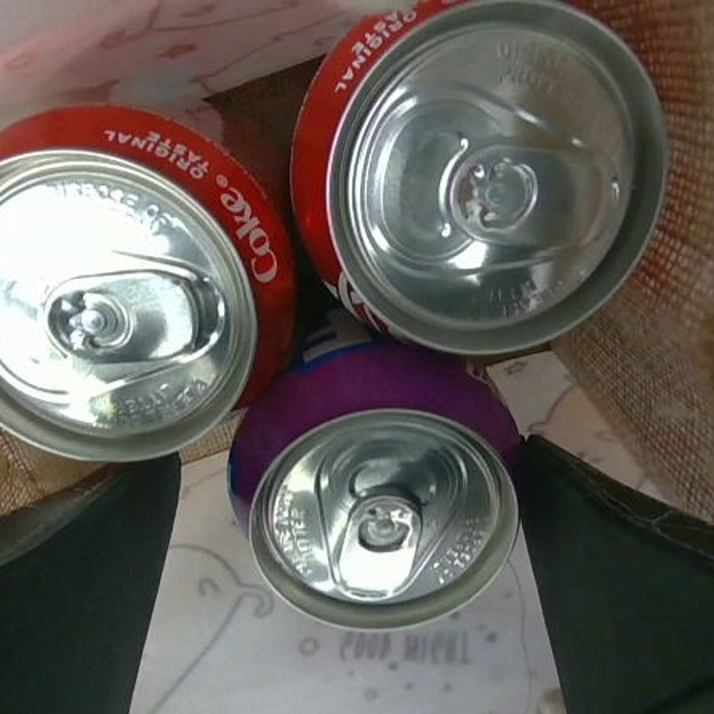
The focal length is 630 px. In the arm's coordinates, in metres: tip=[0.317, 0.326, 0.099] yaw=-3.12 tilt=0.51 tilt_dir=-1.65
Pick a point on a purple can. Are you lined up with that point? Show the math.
Purple can: at (372, 489)
Going straight down, the gripper lands at: (344, 456)
Error right in the image ≈ 0.003 m
Error up in the image ≈ 0.011 m (measured parallel to the ground, though from here the point appears below the landing spot)
Image right, in the arm's axes = (cos(yaw), sin(yaw)) = (cos(-3.12), sin(-3.12)) = (-1.000, -0.022)
Image up, in the arm's axes = (-sin(yaw), cos(yaw)) = (0.022, -1.000)
Move = error right · image right + error up · image up = 0.003 · (-1.000, -0.022) + 0.011 · (0.022, -1.000) = (-0.003, -0.011) m
New position = tip + move = (0.317, 0.326) + (-0.003, -0.011) = (0.314, 0.315) m
Length of the move = √((-0.003)² + (-0.011)²) = 0.011 m
Lined up (within 0.02 m)? 0.011 < 0.02, so yes
